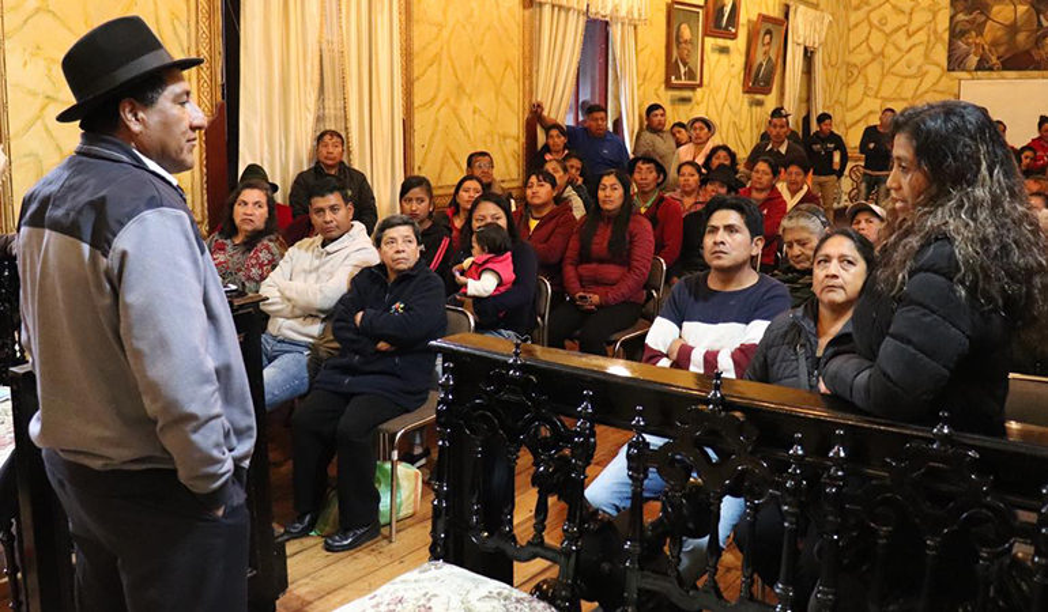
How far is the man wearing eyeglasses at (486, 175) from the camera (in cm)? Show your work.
Opposite edges: (478, 150), (493, 192)
Actual size ≈ 31.7 cm
Size in pixels = √((493 - 478)² + (192 - 150)²) = 45 px
Focal length ≈ 980 px
Distance = focal length · actual size / size in pixels = 980 · 31.7 / 45 = 690.4 cm
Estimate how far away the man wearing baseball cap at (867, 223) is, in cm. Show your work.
Opposite edges: (874, 203), (874, 245)
Actual size ≈ 18.9 cm
Size in pixels = 245 - 203 = 42 px
Distance = focal length · actual size / size in pixels = 980 · 18.9 / 42 = 441.0 cm
